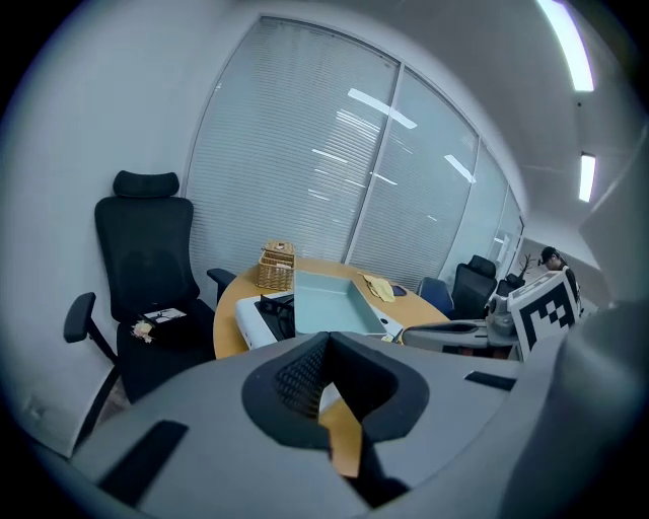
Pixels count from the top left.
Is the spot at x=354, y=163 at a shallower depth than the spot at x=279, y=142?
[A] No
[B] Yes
A
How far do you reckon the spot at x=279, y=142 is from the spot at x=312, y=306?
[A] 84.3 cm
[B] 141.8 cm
A
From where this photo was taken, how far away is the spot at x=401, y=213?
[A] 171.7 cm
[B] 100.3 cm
B
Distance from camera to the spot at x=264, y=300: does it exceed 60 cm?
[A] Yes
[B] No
B
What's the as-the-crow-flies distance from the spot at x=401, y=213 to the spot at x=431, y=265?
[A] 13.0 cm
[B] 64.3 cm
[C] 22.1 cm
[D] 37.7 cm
B
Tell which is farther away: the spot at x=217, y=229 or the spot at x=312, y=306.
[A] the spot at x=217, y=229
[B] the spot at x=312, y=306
A
